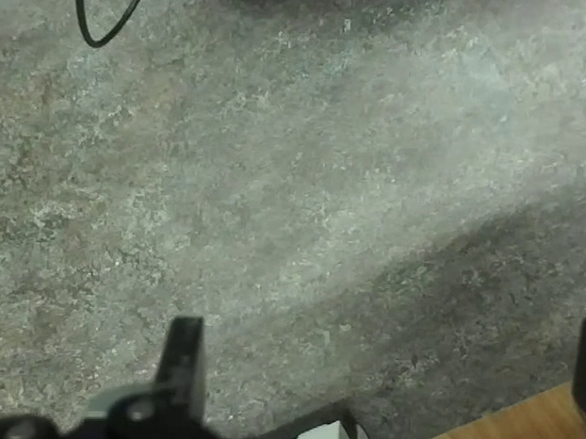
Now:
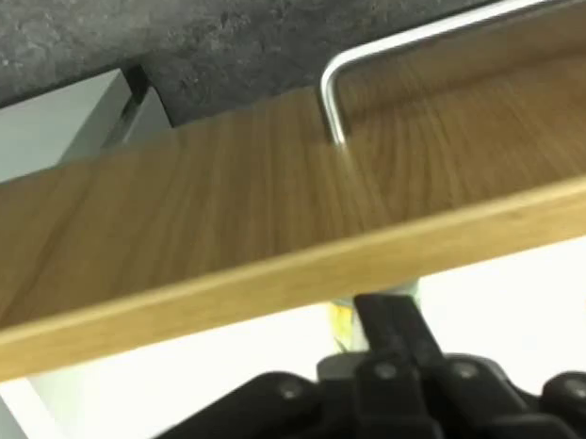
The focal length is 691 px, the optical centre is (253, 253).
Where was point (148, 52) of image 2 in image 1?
[351, 395]
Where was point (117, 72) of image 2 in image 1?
[337, 422]
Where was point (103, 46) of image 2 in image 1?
[312, 395]
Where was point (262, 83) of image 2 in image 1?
[455, 409]
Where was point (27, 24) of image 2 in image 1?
[248, 384]
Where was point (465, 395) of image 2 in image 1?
on the gripper
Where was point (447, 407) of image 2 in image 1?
on the gripper
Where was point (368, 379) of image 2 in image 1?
on the gripper
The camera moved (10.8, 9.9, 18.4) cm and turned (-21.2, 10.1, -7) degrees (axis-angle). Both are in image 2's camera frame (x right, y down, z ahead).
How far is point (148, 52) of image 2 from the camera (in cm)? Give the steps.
In image 1: (351, 395)
Lens distortion: small
Without the rotation = (351, 395) rotated by (21.2, -10.1, 7) degrees = (225, 139)
Parallax in y = 139 - 52 = 87 px
Pixels from centre = 139 - 253 = -114 px
Depth = (focal length * move down - pixels from centre * move ahead) / parallax = (691 * 9.9 - (-114) * 18.4) / 87 = (6840.9 - (-2097.6)) / 87 = 8938.5 / 87 = 102.7 cm
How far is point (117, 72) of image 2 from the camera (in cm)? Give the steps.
In image 1: (337, 422)
Lens distortion: small
Without the rotation = (337, 422) rotated by (21.2, -10.1, 7) degrees = (208, 164)
Parallax in y = 164 - 72 = 92 px
Pixels from centre = 164 - 253 = -89 px
Depth = (focal length * move down - pixels from centre * move ahead) / parallax = (691 * 9.9 - (-89) * 18.4) / 92 = (6840.9 - (-1637.6)) / 92 = 8478.5 / 92 = 92.2 cm
